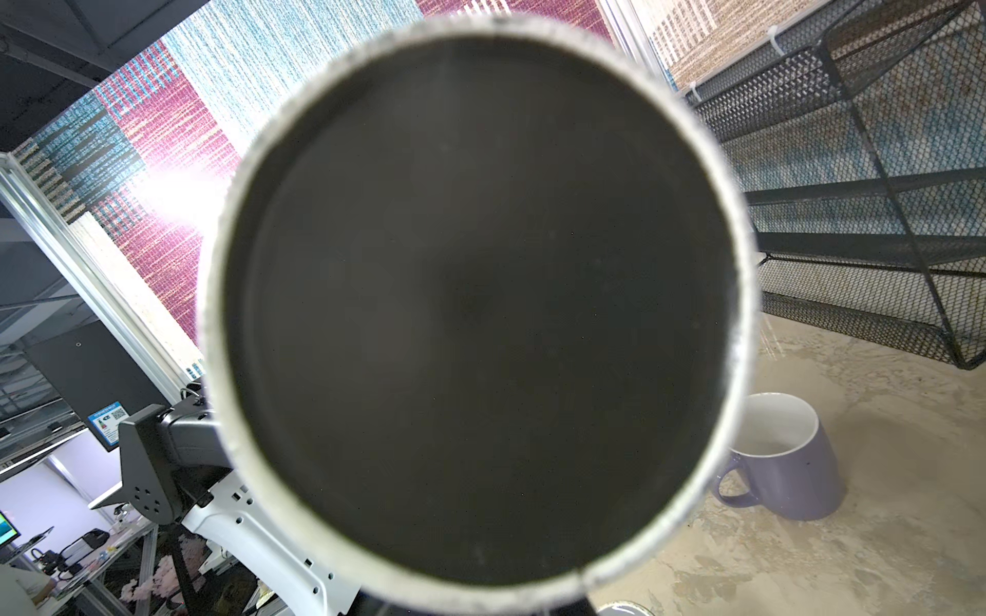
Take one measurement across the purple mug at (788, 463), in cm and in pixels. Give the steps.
Physical span ≈ 10.7 cm
Edges: (769, 509), (812, 407)
Span in pixels = sqrt((812 - 769)^2 + (509 - 407)^2) = 111 px
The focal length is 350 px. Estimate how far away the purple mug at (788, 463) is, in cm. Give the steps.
Depth = focal length * physical span / span in pixels = 350 * 10.7 / 111 = 33.7 cm
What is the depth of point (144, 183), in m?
0.607
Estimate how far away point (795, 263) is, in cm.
55.9
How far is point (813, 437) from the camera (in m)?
0.316
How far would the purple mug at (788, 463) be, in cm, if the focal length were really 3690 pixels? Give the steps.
Depth = focal length * physical span / span in pixels = 3690 * 10.7 / 111 = 355.7 cm
